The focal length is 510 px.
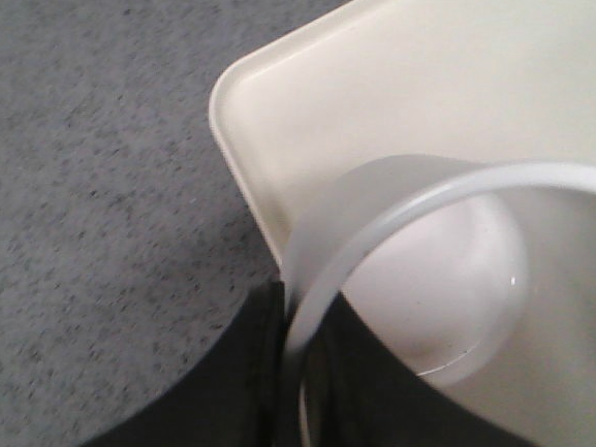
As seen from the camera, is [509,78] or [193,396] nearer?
[193,396]

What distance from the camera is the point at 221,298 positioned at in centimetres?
29.4

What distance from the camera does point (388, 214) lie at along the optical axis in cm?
9.4

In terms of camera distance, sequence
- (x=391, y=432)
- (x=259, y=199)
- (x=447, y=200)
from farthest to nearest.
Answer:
(x=259, y=199) → (x=447, y=200) → (x=391, y=432)

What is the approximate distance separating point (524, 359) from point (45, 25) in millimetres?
339

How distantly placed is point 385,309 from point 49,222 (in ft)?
0.720

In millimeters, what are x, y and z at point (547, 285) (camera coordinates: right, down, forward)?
(84, 21, 173)

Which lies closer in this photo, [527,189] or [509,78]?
[527,189]

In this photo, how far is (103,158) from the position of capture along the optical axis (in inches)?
12.30

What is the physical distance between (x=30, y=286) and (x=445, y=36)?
0.956ft

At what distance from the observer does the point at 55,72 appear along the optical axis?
0.325 m

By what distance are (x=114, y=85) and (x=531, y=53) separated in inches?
10.22

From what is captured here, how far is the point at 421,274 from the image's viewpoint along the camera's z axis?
186 mm

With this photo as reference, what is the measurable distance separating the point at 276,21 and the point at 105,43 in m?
0.112

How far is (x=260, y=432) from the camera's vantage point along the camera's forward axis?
0.234 ft

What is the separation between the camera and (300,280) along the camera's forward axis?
110mm

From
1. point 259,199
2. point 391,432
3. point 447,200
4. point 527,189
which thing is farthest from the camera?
point 259,199

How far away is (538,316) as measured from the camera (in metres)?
0.177

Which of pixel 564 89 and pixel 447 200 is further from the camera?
pixel 564 89

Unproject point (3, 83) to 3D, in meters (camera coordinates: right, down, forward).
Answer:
(-0.190, -0.091, 0.325)

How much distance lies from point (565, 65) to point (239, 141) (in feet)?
0.659

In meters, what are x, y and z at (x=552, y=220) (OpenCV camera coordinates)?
(0.078, -0.001, 0.158)

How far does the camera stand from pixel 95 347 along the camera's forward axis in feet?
0.959
